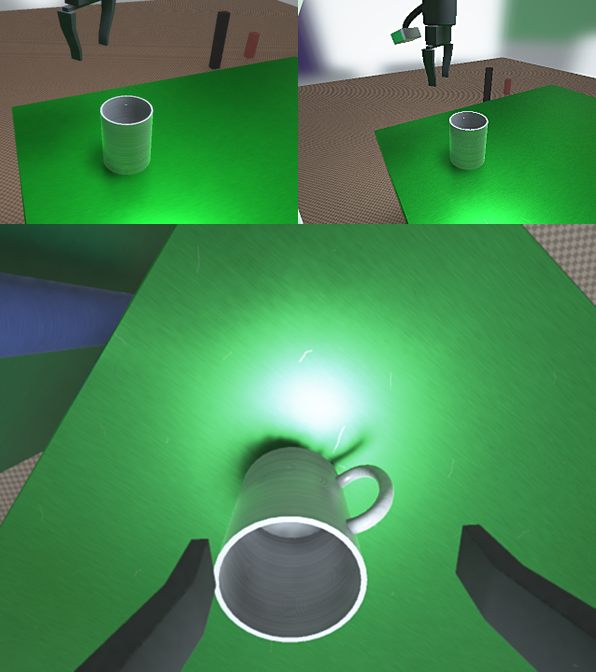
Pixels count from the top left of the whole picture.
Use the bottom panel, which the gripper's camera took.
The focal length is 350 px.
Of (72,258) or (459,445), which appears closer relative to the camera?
(459,445)

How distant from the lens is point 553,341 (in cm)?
27.2

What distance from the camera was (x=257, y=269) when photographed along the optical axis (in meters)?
0.254

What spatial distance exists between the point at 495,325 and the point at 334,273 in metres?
0.129

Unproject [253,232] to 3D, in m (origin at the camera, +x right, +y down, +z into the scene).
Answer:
(-0.032, -0.151, 0.246)

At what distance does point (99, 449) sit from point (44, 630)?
0.726 feet

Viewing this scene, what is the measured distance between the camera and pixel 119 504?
31.8 centimetres

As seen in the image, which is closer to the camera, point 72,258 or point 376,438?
point 376,438

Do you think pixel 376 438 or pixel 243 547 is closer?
pixel 243 547

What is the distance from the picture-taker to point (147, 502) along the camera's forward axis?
1.042ft

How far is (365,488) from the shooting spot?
1.027ft

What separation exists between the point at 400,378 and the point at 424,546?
0.533ft

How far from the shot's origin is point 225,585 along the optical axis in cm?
22.2

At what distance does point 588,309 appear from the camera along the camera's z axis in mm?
264

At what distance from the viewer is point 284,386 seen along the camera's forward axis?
0.927 feet

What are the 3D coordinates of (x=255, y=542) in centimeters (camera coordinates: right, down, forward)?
(-3.6, 7.9, 29.5)

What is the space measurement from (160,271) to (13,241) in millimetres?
490
